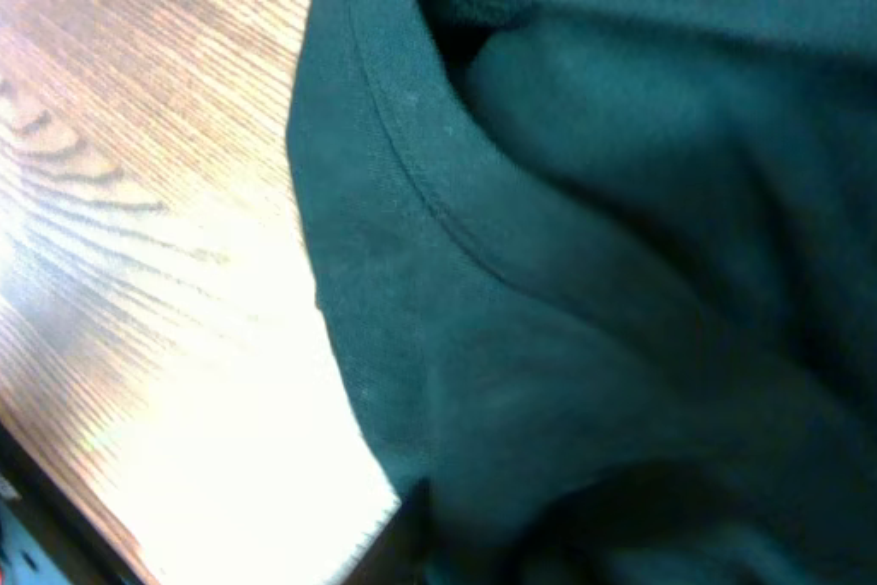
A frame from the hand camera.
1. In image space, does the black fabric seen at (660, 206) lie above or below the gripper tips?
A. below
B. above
B
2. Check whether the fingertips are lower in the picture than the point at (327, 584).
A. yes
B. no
B
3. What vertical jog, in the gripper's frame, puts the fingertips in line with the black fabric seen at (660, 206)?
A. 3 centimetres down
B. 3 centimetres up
B
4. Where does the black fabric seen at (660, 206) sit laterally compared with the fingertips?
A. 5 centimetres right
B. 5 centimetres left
A
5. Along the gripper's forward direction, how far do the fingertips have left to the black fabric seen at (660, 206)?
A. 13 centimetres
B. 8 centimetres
B
